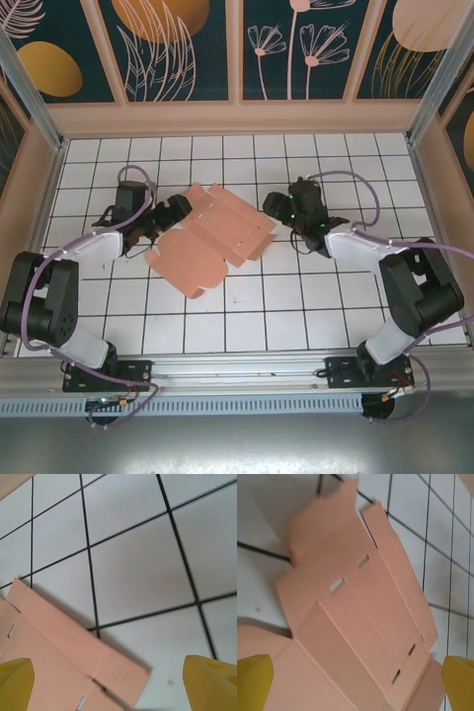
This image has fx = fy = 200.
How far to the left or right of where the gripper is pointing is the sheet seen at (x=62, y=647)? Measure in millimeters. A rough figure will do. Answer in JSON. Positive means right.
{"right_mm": -49}
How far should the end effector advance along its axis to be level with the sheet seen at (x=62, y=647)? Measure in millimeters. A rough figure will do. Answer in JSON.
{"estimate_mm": 110}
